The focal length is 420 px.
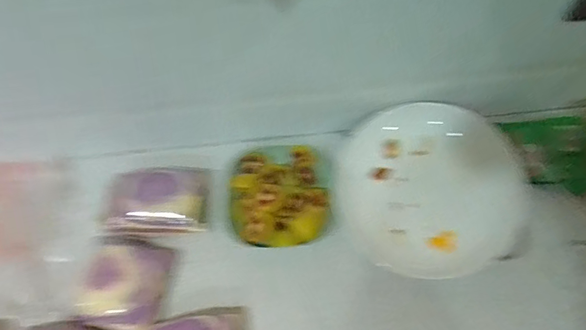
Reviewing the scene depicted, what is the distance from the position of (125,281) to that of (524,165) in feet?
1.651

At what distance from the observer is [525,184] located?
52.3 centimetres

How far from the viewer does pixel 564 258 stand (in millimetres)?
506

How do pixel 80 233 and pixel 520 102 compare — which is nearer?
pixel 80 233

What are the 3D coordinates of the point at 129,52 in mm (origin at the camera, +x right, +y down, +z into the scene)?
(-218, -151, 561)

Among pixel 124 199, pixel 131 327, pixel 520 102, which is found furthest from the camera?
pixel 520 102

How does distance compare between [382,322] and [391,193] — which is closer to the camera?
[382,322]

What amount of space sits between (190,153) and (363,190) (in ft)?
0.851

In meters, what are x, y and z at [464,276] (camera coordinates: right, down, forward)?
(0.197, 0.127, 0.480)

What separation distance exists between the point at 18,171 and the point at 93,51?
0.188 metres

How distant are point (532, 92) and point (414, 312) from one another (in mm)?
366

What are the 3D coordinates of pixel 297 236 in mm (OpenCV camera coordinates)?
(6, 88, 518)

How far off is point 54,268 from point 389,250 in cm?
42.8

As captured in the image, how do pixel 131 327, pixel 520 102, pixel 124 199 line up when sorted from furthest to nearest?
pixel 520 102 > pixel 124 199 > pixel 131 327

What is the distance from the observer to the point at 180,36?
1.817ft

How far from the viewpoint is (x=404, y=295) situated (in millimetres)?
488

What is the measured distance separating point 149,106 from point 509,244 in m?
0.507

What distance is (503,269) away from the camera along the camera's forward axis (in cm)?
49.1

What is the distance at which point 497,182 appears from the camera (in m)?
0.524

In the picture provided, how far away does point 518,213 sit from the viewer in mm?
520

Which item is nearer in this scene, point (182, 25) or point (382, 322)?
point (382, 322)

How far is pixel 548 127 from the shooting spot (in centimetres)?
54.7

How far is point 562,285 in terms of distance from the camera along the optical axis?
1.656 ft
